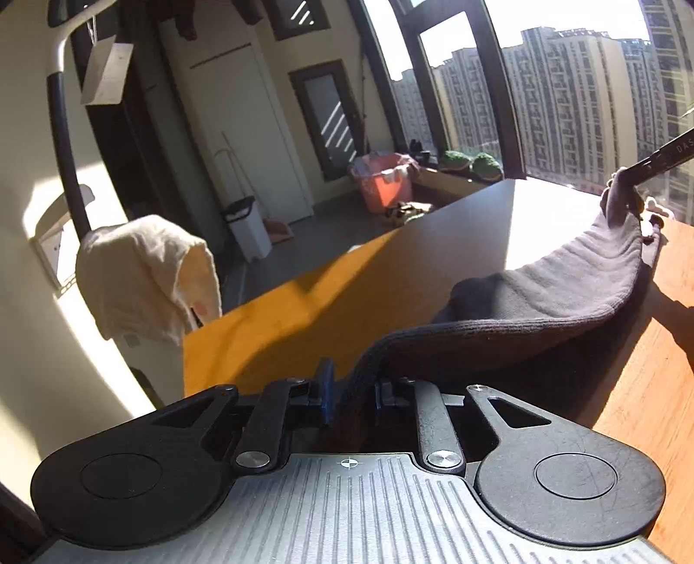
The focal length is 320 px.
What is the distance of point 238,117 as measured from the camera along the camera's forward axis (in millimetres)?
2117

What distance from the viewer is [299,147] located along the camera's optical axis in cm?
237.9

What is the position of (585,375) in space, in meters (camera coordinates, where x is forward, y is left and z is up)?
(0.162, -0.153, -0.057)

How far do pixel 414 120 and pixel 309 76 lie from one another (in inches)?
35.12

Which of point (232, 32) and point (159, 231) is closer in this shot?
point (159, 231)

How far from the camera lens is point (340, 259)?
425 millimetres

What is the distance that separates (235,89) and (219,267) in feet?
4.557

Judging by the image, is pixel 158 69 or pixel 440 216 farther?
pixel 158 69

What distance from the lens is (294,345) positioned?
297mm

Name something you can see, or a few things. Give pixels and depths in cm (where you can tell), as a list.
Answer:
- dark grey knitted garment (564, 278)
- wooden table (304, 330): 31.4 cm

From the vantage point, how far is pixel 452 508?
0.046 metres

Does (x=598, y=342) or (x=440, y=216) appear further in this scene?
(x=440, y=216)

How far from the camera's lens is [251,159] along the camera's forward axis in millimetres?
2261

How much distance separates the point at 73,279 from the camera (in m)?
0.454

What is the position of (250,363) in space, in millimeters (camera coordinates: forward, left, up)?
(291, 92, -73)

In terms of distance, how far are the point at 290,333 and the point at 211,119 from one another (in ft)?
7.874

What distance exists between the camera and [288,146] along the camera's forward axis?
2.317 meters

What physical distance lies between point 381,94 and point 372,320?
257.2 cm
